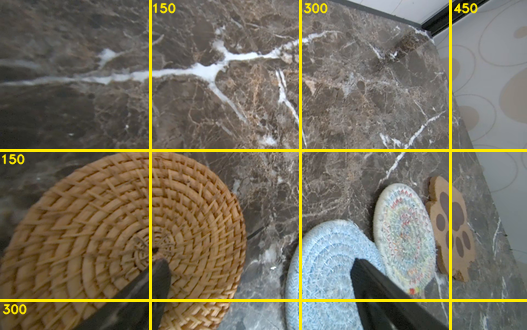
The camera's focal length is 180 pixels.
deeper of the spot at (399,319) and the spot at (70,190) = spot at (70,190)
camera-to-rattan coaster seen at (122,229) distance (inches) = 4
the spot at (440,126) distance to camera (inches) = 12
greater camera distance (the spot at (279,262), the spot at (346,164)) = spot at (346,164)
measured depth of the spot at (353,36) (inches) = 10
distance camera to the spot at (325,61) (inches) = 8
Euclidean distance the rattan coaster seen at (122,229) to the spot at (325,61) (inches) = 9
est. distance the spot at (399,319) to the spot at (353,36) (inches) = 11
